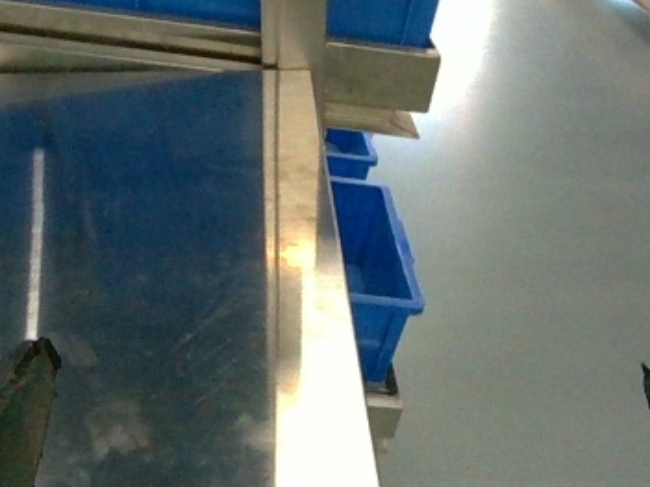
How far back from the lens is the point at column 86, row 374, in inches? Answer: 15.3 in
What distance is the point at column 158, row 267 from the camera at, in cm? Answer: 46.9 cm
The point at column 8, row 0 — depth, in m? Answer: 0.728 m
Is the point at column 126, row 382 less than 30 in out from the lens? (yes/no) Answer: Yes
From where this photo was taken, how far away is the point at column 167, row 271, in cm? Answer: 46.5 cm
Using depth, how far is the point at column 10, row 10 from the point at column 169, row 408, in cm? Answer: 54.1 cm
